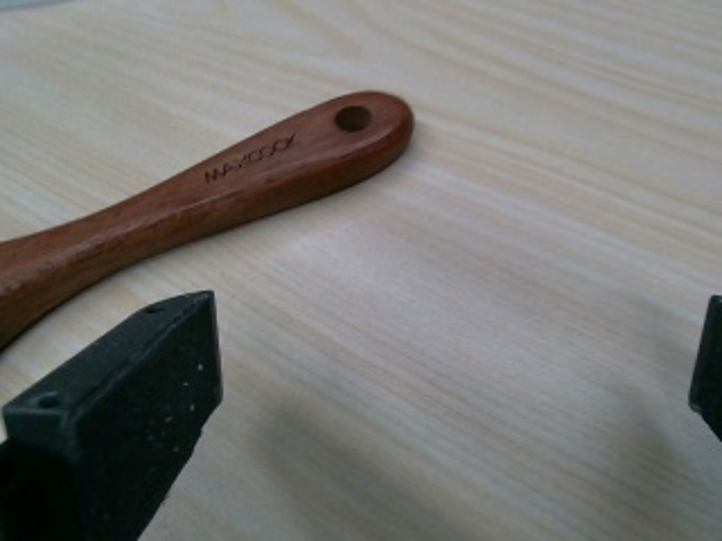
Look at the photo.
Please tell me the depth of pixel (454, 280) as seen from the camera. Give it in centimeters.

Estimated at 12.3 cm.

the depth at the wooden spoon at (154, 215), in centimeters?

It's 12.7 cm away.

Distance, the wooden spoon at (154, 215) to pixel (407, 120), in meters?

Best guess: 0.070 m.

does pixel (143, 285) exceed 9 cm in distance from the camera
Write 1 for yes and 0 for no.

1

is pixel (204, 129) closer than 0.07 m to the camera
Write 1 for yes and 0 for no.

0

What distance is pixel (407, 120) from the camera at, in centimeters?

The depth is 13.5 cm.

